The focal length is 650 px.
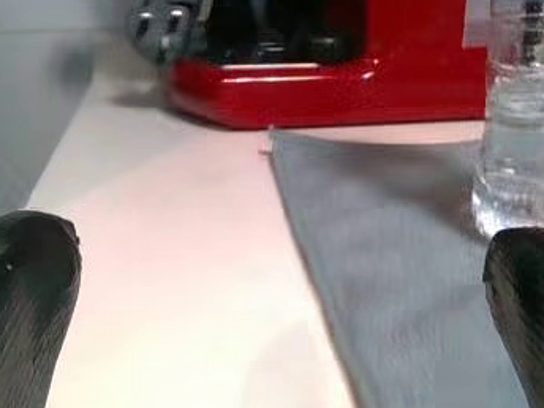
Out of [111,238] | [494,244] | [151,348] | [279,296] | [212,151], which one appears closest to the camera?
[494,244]

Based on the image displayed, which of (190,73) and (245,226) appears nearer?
(245,226)

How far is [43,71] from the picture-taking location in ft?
1.945

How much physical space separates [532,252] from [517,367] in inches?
0.71

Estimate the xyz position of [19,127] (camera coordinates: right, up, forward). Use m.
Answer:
(-0.244, 0.074, 0.609)

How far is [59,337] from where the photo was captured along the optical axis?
91 millimetres

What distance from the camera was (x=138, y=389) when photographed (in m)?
0.178

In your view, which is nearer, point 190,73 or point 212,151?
point 212,151

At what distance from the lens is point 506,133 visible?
235 millimetres

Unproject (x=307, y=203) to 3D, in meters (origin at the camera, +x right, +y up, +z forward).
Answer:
(0.016, 0.000, 0.293)

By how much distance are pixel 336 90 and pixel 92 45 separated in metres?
0.283

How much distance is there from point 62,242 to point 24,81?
55.7cm

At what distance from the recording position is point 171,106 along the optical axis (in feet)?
1.571

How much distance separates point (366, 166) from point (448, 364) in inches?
6.52

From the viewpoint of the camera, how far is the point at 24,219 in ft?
0.287

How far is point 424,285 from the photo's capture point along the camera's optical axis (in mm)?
224

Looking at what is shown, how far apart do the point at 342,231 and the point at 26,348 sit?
19.7cm

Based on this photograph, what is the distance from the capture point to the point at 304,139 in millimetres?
363

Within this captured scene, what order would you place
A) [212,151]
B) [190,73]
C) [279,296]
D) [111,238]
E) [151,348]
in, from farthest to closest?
[190,73], [212,151], [111,238], [279,296], [151,348]

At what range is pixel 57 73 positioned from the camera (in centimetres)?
59.6

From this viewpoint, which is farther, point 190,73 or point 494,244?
point 190,73

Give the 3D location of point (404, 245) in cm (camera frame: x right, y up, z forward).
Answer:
(5.0, -1.6, 25.1)

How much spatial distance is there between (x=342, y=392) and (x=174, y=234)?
0.393 ft
